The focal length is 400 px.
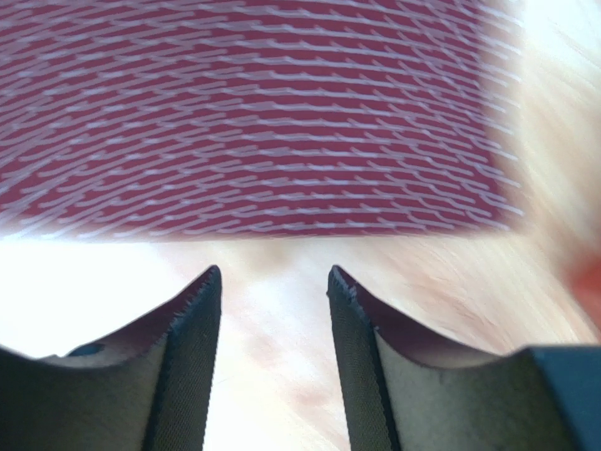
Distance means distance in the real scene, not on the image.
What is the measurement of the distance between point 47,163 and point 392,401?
230 mm

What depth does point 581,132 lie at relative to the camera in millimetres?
284

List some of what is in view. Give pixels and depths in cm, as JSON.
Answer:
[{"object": "skirt", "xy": [193, 113], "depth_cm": 23.4}]

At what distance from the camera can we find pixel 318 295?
0.851 feet

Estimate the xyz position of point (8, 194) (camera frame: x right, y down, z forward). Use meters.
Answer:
(-0.166, -0.018, 0.218)

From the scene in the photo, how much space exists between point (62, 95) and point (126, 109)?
0.116 ft

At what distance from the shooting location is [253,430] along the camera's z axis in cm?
26.0

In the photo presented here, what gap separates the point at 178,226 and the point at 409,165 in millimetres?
150

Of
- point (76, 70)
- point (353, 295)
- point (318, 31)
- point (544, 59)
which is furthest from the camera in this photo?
point (544, 59)

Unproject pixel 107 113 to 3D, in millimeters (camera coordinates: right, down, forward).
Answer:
(-111, -64, 224)

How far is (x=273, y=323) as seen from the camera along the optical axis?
255mm

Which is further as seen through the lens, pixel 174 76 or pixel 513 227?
pixel 513 227

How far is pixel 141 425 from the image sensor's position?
2.48 inches

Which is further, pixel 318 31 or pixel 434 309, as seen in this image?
pixel 434 309

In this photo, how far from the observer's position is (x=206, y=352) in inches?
4.64

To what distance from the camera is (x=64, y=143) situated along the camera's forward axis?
8.72 inches

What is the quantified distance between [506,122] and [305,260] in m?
0.161

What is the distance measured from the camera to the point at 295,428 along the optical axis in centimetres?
26.6
